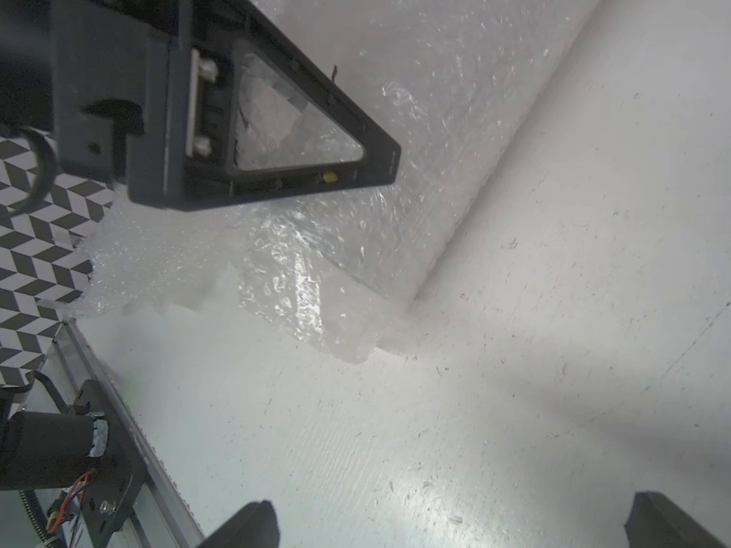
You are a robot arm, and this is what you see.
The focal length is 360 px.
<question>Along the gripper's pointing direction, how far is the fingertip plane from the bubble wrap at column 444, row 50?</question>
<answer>About 155 mm.</answer>
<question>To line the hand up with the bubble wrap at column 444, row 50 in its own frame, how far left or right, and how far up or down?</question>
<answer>Right: 8 mm / up: 115 mm.</answer>
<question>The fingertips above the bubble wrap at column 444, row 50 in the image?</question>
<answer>No.</answer>
